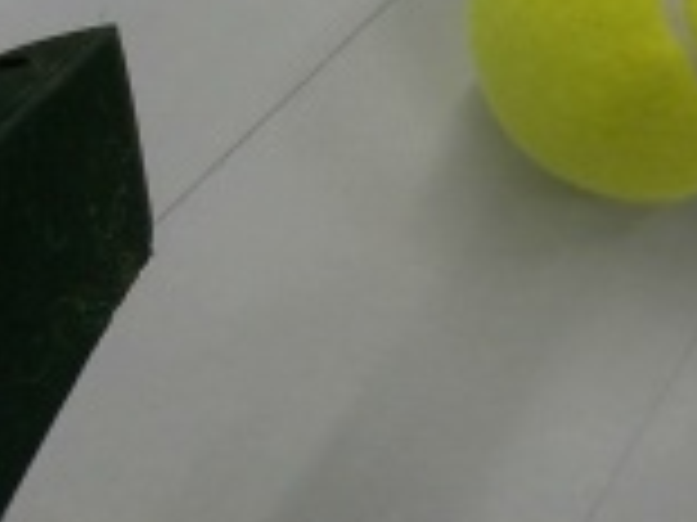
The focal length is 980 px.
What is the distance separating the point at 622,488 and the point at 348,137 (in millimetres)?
83

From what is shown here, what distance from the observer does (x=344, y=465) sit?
0.547 ft

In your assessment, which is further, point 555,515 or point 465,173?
point 465,173

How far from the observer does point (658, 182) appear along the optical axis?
15.9 cm

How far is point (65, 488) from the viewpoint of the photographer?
164mm

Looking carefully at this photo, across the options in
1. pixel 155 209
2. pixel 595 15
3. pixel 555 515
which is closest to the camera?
pixel 595 15

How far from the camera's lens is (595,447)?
0.169m

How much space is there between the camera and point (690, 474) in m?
0.167

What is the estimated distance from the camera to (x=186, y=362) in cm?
17.4

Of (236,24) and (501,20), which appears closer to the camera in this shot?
(501,20)

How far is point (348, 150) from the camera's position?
193 mm

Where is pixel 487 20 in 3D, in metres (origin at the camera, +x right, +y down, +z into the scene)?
(0.023, -0.040, 0.161)

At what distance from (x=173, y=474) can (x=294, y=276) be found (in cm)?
3.9

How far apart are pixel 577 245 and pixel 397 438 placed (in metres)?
0.051

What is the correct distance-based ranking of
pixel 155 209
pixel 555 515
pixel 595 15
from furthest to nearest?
1. pixel 155 209
2. pixel 555 515
3. pixel 595 15

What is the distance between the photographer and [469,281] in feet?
0.596

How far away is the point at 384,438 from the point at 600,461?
0.122 feet

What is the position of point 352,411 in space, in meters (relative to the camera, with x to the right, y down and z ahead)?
(0.002, 0.025, 0.170)

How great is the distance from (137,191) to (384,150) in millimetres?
100

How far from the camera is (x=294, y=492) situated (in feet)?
0.540

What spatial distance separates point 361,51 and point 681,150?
7.8cm

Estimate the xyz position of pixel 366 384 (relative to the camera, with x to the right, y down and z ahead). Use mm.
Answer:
(4, 21, 173)

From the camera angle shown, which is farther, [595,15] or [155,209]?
[155,209]
